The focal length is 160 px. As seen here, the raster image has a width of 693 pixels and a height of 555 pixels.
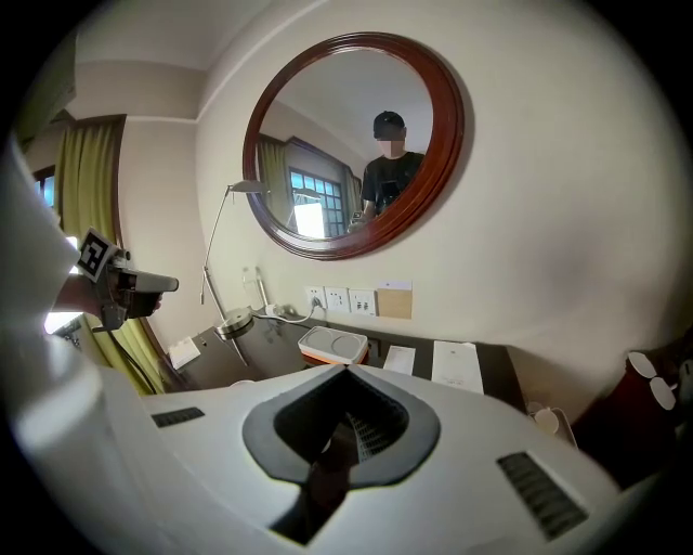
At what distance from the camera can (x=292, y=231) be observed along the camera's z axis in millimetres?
544

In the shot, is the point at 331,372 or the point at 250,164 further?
the point at 250,164

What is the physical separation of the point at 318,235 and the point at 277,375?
424mm

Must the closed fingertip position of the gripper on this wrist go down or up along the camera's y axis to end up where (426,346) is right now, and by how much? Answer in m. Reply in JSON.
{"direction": "down", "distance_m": 0.129}

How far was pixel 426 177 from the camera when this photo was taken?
0.306 meters

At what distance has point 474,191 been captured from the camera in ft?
0.936

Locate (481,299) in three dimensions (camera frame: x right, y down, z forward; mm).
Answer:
(340, 46, 351)

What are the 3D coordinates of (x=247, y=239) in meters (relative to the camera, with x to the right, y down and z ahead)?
(-0.496, -0.208, 0.708)

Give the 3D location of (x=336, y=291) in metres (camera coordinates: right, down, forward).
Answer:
(-0.043, 0.032, 0.546)

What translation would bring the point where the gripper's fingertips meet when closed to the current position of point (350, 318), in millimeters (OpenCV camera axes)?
(12, 75, 457)

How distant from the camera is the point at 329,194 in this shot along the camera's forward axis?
441mm

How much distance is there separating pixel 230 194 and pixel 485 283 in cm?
111.9

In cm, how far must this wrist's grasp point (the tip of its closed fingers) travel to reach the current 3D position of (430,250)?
36.7

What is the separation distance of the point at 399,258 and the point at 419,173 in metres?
0.214

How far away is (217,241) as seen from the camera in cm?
88.5

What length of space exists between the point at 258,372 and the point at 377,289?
42.1 centimetres

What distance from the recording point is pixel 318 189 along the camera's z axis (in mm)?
451

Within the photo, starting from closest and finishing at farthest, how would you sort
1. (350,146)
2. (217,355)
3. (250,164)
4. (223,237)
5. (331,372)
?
1. (331,372)
2. (350,146)
3. (217,355)
4. (250,164)
5. (223,237)

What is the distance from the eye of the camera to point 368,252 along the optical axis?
436 mm

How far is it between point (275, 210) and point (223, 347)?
0.549m

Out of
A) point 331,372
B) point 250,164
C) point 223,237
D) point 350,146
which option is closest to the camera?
point 331,372

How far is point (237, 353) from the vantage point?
1.520ft

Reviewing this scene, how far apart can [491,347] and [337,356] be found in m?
0.422

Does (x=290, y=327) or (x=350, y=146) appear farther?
(x=290, y=327)

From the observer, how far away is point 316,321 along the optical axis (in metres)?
0.630

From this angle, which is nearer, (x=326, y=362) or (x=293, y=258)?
(x=326, y=362)

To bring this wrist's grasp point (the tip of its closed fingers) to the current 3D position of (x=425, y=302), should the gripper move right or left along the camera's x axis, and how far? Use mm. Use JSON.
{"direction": "right", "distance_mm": 218}
